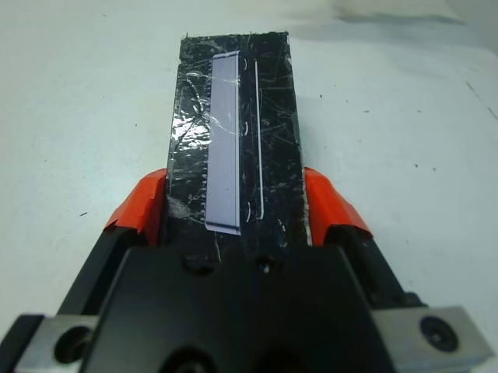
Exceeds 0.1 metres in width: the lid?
No

